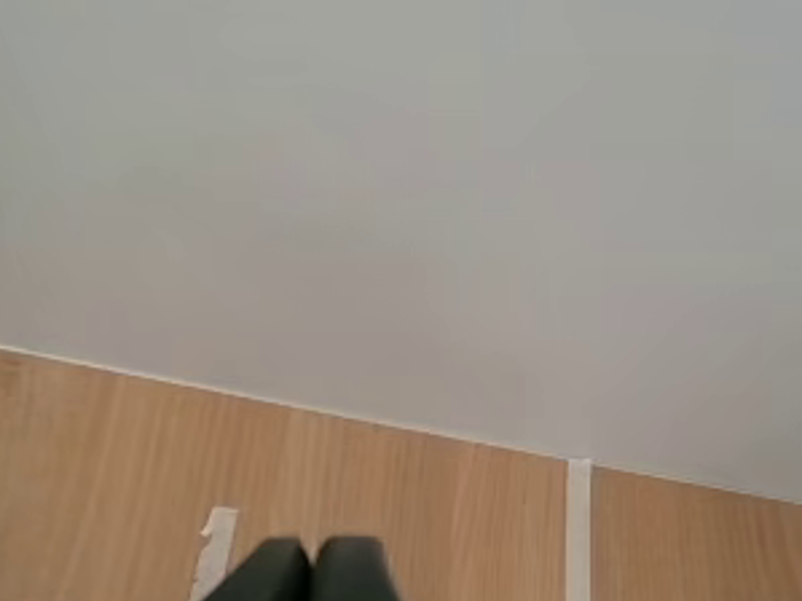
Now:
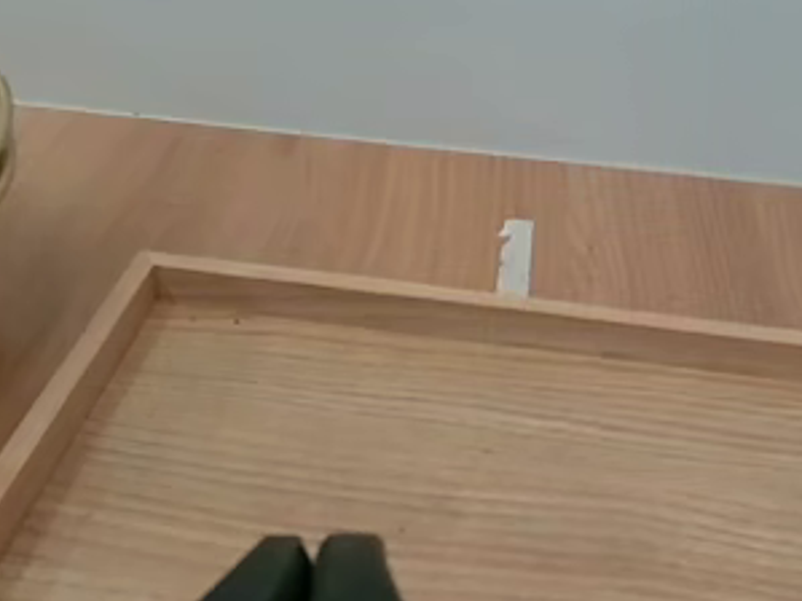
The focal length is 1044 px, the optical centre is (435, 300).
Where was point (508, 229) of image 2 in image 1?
[211, 524]
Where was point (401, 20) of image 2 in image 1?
[121, 293]
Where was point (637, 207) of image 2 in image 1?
[344, 484]
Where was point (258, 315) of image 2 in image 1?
out of view
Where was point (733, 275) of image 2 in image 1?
[411, 592]
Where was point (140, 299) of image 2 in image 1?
out of view
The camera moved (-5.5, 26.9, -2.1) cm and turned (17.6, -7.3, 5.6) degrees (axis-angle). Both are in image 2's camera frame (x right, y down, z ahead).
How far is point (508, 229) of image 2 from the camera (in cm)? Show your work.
Same point in image 1: (211, 524)
Lens distortion: small
Without the rotation = (211, 524) rotated by (-17.6, 7.3, -5.6) degrees = (371, 905)
Disparity in y = 905 − 229 = 676 px
Pixels from centre = 905 − 300 = 605 px
Depth = (focal length × move down − pixels from centre × move ahead) / disparity = (1044 × 26.9 − 605 × (-2.1)) / 676 = (28083.6 − (-1270.5)) / 676 = 29354.1 / 676 = 43.4 cm
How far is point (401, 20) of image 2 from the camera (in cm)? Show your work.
Same point in image 1: (121, 293)
Lens distortion: small
Without the rotation = (121, 293) rotated by (-17.6, 7.3, -5.6) degrees = (267, 644)
Disparity in y = 644 − 20 = 624 px
Pixels from centre = 644 − 300 = 344 px
Depth = (focal length × move down − pixels from centre × move ahead) / disparity = (1044 × 26.9 − 344 × (-2.1)) / 624 = (28083.6 − (-722.4)) / 624 = 28806 / 624 = 46.2 cm
